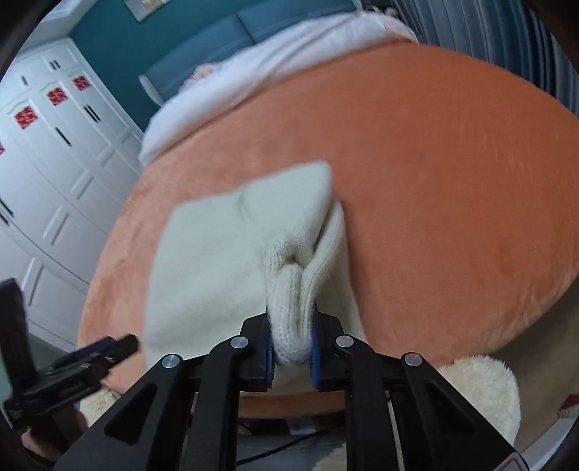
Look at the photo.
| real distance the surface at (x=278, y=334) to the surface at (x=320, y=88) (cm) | 70.8 |
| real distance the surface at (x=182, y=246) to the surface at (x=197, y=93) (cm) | 99.4 |
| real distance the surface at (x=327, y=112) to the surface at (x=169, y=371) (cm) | 51.9 |
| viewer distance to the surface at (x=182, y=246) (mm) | 249 |
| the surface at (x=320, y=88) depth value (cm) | 56.8 |
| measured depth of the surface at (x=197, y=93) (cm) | 84.0 |
